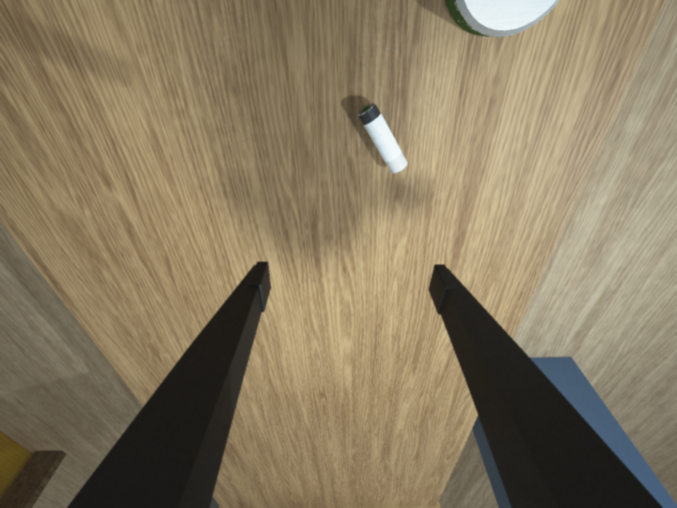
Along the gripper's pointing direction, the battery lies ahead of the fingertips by 163 mm.
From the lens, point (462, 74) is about 272 mm away.
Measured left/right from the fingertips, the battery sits 35 mm right.
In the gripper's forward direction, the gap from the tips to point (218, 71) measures 179 mm.
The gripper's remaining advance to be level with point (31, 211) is 187 mm.
